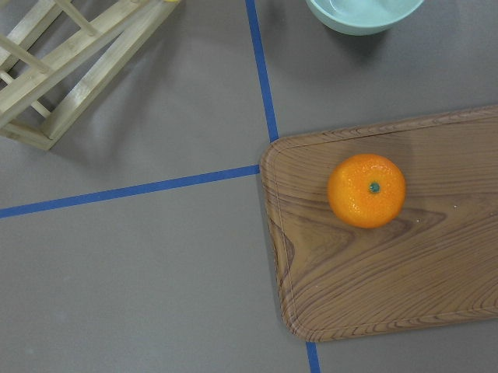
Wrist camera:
is the orange over 1.8 inches wide
yes

How far from the orange at (365, 190) is the wooden rack at (70, 71) (inches)? Number only.
12

